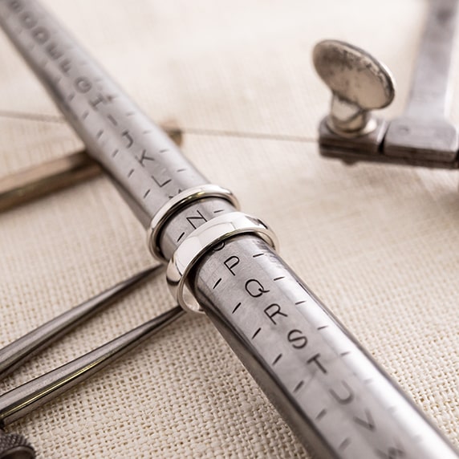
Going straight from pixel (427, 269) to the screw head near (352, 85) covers 4 cm.
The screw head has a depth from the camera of 20 cm.
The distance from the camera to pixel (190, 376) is 19 cm.
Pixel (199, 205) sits 18 cm from the camera.
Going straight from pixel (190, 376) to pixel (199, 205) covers 3 cm.
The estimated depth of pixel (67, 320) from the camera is 19 cm.
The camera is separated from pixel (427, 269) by 20 cm.
